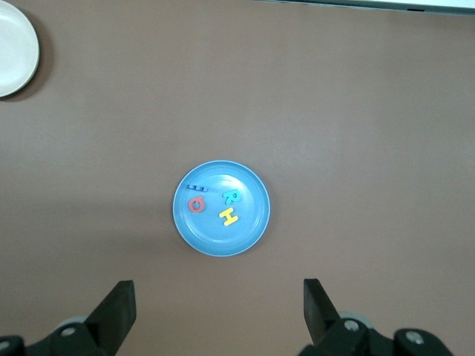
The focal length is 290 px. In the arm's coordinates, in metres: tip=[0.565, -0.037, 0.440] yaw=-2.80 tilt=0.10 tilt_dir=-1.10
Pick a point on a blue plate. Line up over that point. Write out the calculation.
Blue plate: at (221, 203)
Where the gripper would land: (234, 204)
Error right in the image ≈ -0.029 m
Error up in the image ≈ 0.003 m
Image right, in the arm's axes = (cos(yaw), sin(yaw)) = (cos(-2.80), sin(-2.80)) = (-0.942, -0.335)
Image up, in the arm's axes = (-sin(yaw), cos(yaw)) = (0.335, -0.942)
Move = error right × image right + error up × image up = -0.029 × (-0.942, -0.335) + 0.003 × (0.335, -0.942) = (0.028, 0.007) m
New position = tip + move = (0.565, -0.037) + (0.028, 0.007) = (0.593, -0.030) m
Distance to move = √(0.028² + 0.007²) = 0.029 m
Lined up to begin with (within 0.02 m)? 0.029 ≥ 0.02, so no
